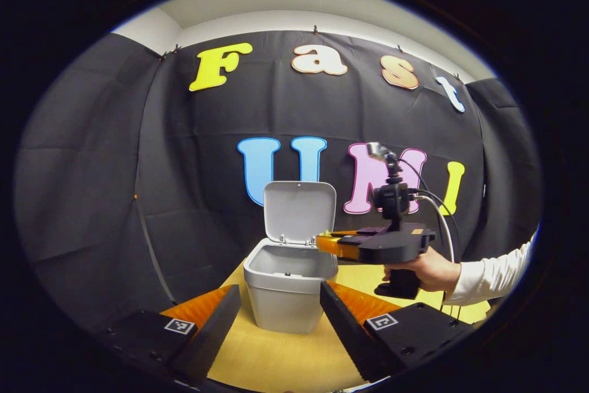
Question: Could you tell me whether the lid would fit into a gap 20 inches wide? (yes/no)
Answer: yes

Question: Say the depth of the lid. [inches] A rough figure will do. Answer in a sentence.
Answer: That's 18 inches.

